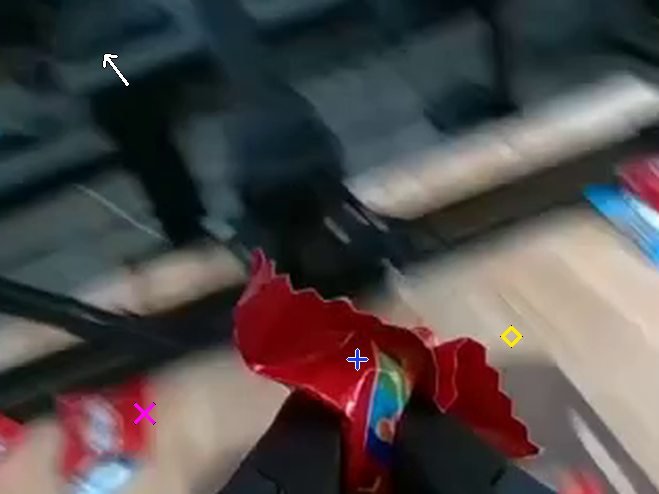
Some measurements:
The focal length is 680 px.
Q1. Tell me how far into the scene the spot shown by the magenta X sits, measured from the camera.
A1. I'd estimate 51.5 cm.

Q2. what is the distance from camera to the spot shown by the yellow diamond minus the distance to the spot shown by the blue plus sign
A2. 39.0 cm more distance.

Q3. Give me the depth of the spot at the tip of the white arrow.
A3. Approximately 91.0 cm.

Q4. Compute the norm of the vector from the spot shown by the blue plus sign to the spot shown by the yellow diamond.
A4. 41.3 cm

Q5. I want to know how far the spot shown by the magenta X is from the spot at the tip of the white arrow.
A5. I'd say 57.5 cm.

